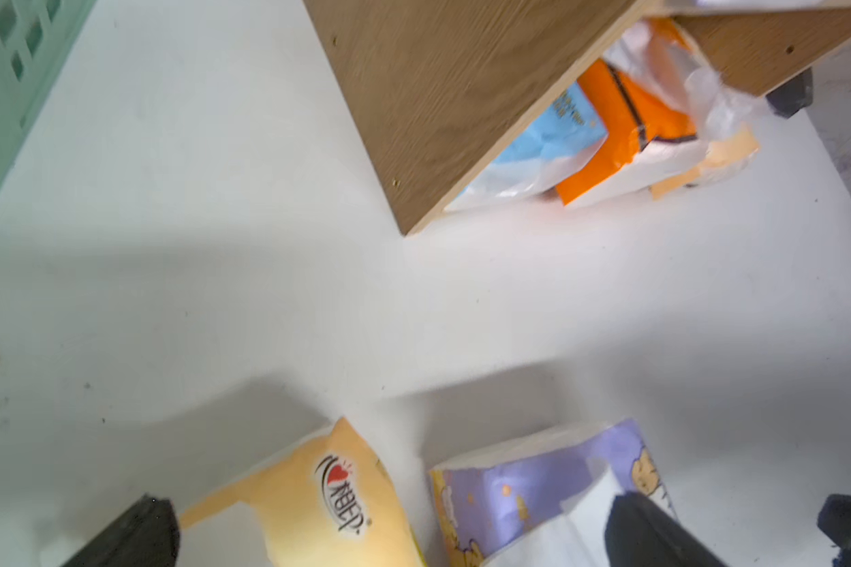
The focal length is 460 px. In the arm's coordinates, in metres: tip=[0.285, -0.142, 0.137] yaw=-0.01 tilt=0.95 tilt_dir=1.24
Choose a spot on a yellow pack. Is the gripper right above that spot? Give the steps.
Yellow pack: at (356, 560)
Spot straight below the gripper: (304, 497)
Offset right in the image ~ 0.020 m
Offset up in the image ~ -0.019 m
Image right, in the arm's axes = (cos(yaw), sin(yaw)) = (cos(-0.01), sin(-0.01)) = (1.000, -0.010)
Image up, in the arm's axes = (-sin(yaw), cos(yaw)) = (0.010, 1.000)
Move = offset right * image right + offset up * image up = 0.020 * (1.000, -0.010) + (-0.019) * (0.010, 1.000) = (0.020, -0.019) m
Target = tip + move = (0.285, -0.142) + (0.020, -0.019) = (0.305, -0.161) m
Distance to move = sqrt(0.020**2 + (-0.019)**2) = 0.028 m
Lined up (within 0.02 m)? 0.028 >= 0.02, so no
